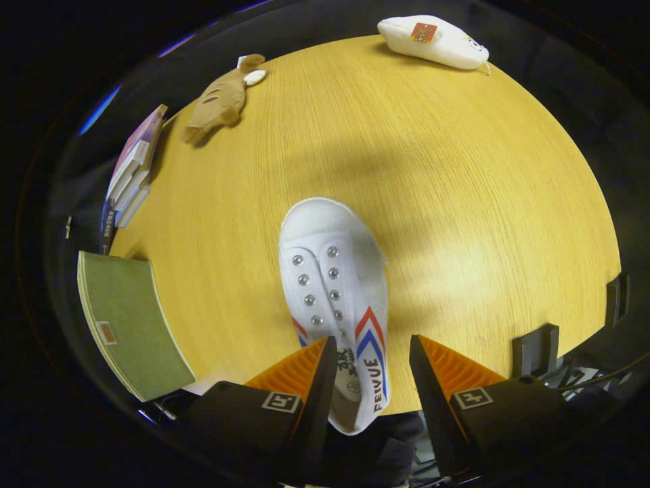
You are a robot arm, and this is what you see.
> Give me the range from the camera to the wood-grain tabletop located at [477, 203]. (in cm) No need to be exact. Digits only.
17
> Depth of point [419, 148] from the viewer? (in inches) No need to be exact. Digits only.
8
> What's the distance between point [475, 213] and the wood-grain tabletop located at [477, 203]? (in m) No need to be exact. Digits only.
0.01
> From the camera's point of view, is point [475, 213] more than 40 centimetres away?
no
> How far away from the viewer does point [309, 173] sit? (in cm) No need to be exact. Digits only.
24
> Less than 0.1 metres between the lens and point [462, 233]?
no
